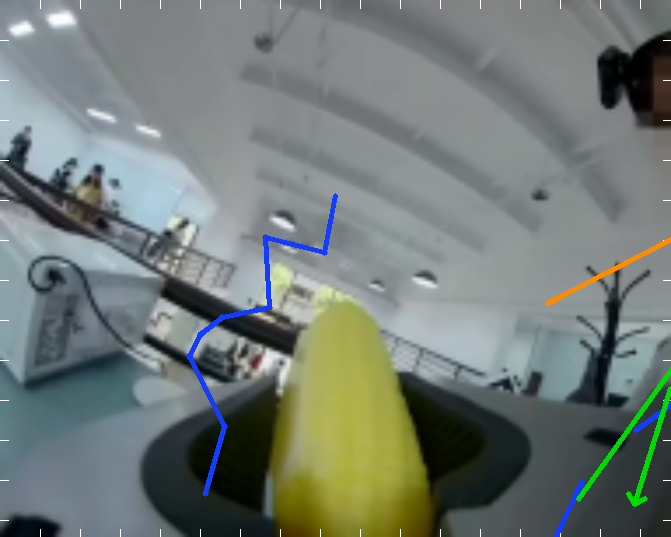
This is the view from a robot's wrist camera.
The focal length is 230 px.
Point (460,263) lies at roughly 5.43 metres from the camera.
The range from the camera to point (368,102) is 2.68 metres.
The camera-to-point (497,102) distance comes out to 1.68 metres.
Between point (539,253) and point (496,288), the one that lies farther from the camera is point (496,288).
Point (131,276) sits 0.46 metres from the camera.
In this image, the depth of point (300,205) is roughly 6.01 metres.
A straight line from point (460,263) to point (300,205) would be 4.41 metres long.
